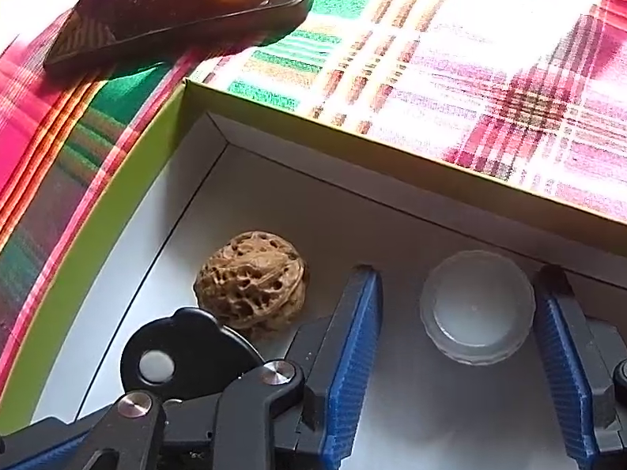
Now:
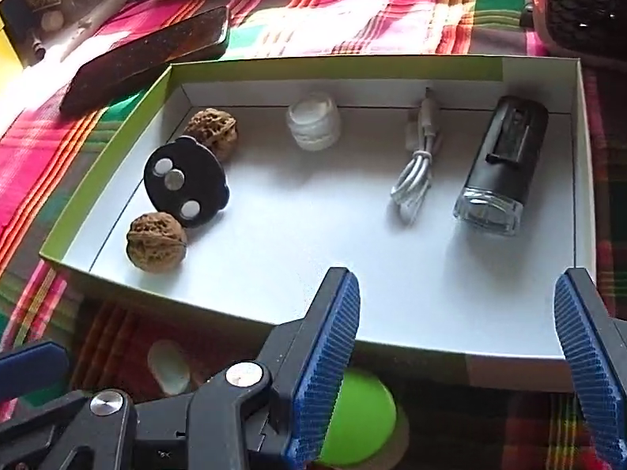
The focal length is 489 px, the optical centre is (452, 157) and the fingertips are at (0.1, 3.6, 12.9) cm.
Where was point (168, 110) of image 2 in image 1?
[183, 160]
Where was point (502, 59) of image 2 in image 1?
out of view
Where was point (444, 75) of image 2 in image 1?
out of view
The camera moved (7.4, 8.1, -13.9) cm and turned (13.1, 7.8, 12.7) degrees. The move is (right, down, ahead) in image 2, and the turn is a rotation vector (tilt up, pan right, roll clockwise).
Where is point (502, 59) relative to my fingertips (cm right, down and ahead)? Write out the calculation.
Match in image 1: out of view, so can't triangulate
Depth ~ 22.9 cm
Right of the camera = (x - centre x) * depth / focal length = (502 - 452) * 22.9 / 489 = 2.3 cm
Down from the camera = (y - centre y) * depth / focal length = (59 - 157) * 22.9 / 489 = -4.6 cm
Offset = (right, down, depth) - fingertips = (2.3, -4.6, 22.9) - (0.1, 3.6, 12.9) = (2.2, -8.2, 10.0) cm
Would the fingertips close on that exact spot? no
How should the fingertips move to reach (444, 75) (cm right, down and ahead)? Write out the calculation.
Match in image 1: out of view, so can't triangulate
Depth ~ 24.1 cm
Right of the camera = (x - centre x) * depth / focal length = (444 - 452) * 24.1 / 489 = -0.4 cm
Down from the camera = (y - centre y) * depth / focal length = (75 - 157) * 24.1 / 489 = -4.0 cm
Offset = (right, down, depth) - fingertips = (-0.4, -4.0, 24.1) - (0.1, 3.6, 12.9) = (-0.5, -7.6, 11.2) cm
Would the fingertips close on that exact spot? no
